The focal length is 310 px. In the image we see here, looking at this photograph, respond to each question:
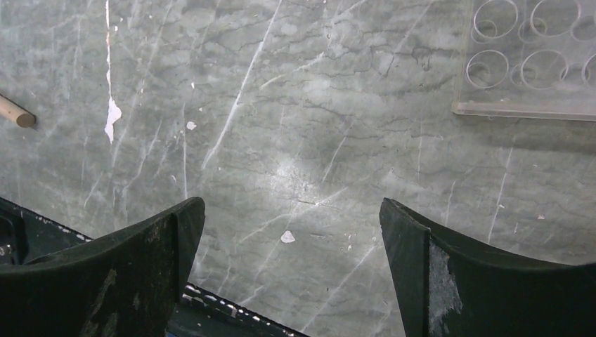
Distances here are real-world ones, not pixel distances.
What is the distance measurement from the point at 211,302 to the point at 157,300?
0.539 feet

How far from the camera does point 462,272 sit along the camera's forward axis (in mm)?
72

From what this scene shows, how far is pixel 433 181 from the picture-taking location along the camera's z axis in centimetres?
16.8

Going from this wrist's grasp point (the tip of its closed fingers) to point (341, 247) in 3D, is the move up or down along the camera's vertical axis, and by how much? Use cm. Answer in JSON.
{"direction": "down", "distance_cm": 3.3}

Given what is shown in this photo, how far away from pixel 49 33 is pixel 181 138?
0.159 metres

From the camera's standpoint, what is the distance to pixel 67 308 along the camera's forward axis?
64mm

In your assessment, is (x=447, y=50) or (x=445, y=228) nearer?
(x=445, y=228)

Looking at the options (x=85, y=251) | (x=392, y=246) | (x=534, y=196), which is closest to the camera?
(x=85, y=251)

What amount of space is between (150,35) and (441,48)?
196 millimetres

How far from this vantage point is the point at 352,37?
0.168 meters

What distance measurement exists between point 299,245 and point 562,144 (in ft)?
0.512

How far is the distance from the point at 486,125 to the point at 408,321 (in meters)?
0.104

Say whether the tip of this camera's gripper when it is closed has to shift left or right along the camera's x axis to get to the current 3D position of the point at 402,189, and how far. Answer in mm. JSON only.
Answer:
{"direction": "right", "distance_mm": 63}

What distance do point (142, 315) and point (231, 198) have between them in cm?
13.0

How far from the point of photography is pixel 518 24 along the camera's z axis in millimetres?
139

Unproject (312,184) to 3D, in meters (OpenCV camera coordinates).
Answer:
(0.006, 0.011, 0.195)

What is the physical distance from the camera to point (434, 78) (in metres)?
0.157

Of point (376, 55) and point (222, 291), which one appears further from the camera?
point (222, 291)

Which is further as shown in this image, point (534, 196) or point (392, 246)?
point (534, 196)

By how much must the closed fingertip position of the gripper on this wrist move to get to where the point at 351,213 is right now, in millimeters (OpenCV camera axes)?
(35, 10, 41)

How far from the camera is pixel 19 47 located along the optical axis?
0.276 m

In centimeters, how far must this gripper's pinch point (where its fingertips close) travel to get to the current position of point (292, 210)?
5.7

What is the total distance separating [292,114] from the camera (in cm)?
19.1

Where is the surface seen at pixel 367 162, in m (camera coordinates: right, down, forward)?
(0.037, -0.003, 0.179)

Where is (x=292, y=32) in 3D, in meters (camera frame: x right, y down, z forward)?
(-0.006, -0.080, 0.180)

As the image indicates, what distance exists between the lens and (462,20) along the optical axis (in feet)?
0.484

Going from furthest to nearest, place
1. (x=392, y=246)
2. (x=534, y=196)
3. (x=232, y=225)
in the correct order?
(x=232, y=225), (x=534, y=196), (x=392, y=246)
